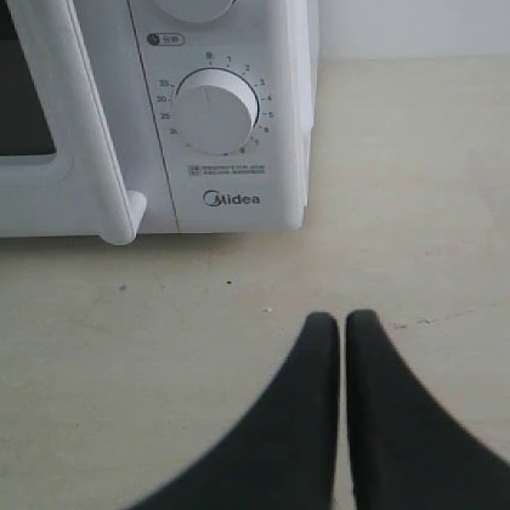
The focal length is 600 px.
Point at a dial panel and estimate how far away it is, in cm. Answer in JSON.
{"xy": [244, 180], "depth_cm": 36.5}
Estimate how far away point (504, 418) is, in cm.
29.9
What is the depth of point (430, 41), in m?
0.66
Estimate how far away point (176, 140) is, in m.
0.35
